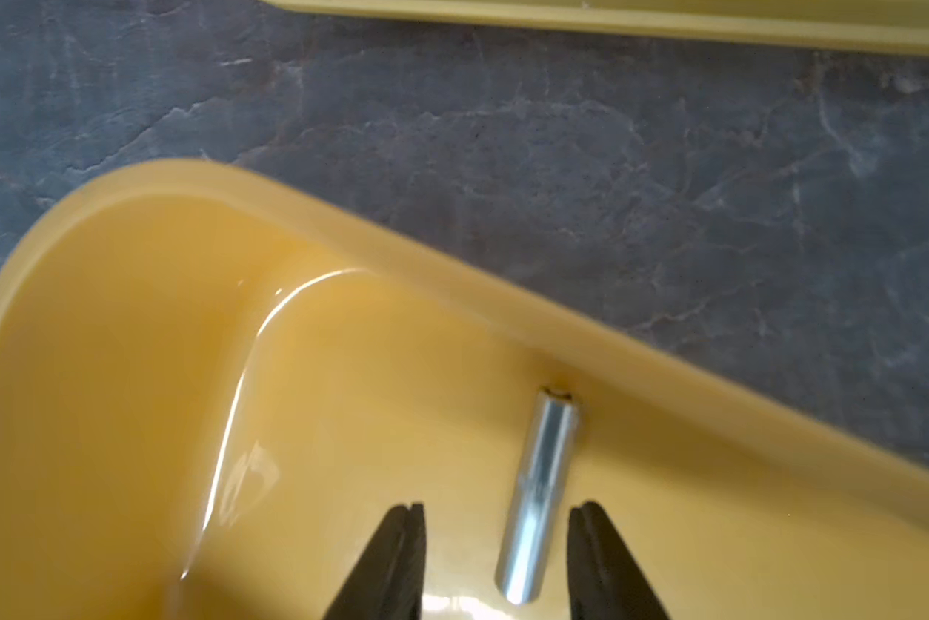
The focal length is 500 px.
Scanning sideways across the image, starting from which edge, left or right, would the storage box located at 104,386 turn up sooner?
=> left
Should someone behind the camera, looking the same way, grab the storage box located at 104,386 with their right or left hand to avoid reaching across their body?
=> left
